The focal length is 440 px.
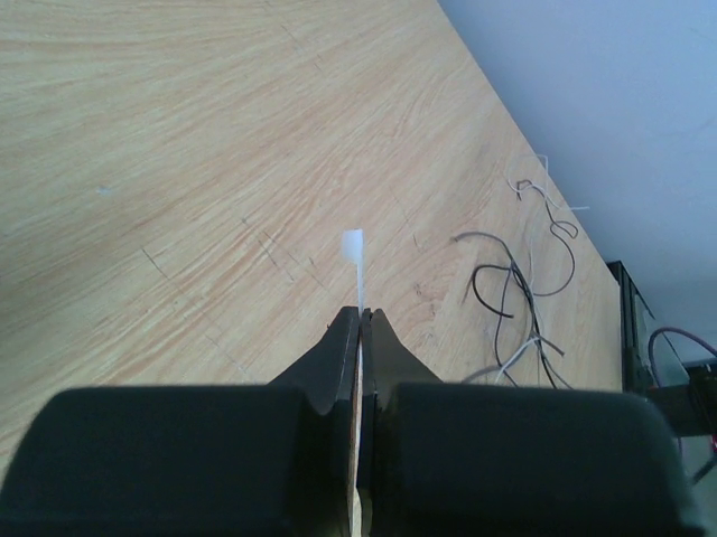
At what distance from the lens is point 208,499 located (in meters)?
0.029

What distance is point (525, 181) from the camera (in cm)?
60.3

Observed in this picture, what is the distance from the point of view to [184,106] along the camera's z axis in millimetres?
249

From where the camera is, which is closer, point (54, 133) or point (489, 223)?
point (54, 133)

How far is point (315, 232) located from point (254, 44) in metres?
0.146

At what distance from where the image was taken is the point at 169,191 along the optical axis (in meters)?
0.223

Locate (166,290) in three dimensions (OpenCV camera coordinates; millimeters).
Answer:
(-90, 10, 204)

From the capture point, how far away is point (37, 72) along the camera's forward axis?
0.650ft

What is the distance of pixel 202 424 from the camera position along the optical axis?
0.032 m

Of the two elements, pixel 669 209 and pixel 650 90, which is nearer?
pixel 650 90

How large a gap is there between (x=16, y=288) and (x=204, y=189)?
0.101 m

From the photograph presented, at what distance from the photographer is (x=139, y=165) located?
21.7 centimetres

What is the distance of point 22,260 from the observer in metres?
0.169

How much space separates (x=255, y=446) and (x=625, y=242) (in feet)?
2.904

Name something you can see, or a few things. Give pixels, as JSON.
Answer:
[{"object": "thin white zip tie", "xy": [354, 248]}]

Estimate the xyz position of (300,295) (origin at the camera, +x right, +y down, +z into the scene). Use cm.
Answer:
(-3.4, 1.6, 25.9)

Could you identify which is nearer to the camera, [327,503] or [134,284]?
[327,503]

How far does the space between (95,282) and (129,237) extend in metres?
0.027
